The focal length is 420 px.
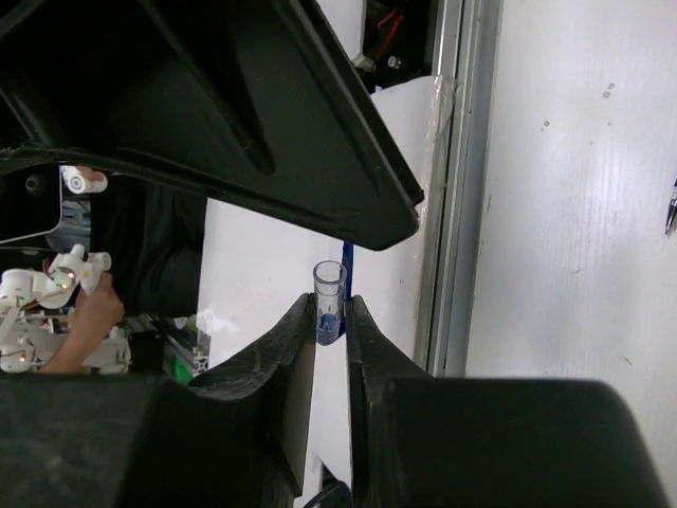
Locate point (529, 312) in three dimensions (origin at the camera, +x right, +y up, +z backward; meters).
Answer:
(0.127, -0.043, -0.289)

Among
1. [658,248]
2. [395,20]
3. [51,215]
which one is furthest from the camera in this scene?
[395,20]

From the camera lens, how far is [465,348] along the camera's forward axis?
0.331m

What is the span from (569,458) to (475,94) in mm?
350

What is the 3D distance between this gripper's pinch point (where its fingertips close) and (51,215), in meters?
0.126

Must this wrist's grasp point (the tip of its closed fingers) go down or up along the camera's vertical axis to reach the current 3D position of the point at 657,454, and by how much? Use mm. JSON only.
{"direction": "down", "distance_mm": 92}

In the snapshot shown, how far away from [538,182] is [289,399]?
0.263 metres

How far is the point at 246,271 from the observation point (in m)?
0.674

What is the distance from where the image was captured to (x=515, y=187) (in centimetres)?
30.3

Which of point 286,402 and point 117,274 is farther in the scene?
point 117,274

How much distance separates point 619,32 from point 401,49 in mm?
192

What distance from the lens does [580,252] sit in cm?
26.4

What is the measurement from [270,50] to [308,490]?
0.528 metres

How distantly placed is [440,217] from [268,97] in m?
0.295

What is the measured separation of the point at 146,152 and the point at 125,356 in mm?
1011

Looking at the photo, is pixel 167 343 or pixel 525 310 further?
pixel 167 343

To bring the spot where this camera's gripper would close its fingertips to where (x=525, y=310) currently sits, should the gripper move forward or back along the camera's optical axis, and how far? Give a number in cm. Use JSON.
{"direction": "forward", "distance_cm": 14.3}

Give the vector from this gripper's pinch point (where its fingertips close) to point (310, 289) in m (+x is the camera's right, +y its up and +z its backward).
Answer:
(-0.040, -0.028, -0.367)

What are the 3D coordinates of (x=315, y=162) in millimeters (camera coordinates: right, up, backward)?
(-7, 20, -92)

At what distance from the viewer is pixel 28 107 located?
0.295ft

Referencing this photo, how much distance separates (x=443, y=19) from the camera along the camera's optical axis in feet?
1.172

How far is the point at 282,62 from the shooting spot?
8.5 centimetres

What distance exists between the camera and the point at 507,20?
0.318 metres

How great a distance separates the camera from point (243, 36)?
0.084 meters

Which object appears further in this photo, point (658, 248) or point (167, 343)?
point (167, 343)

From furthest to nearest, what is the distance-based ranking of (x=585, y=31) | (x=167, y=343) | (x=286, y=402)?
(x=167, y=343) → (x=585, y=31) → (x=286, y=402)

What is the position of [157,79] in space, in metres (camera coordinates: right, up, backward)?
(-0.042, 0.038, -0.090)
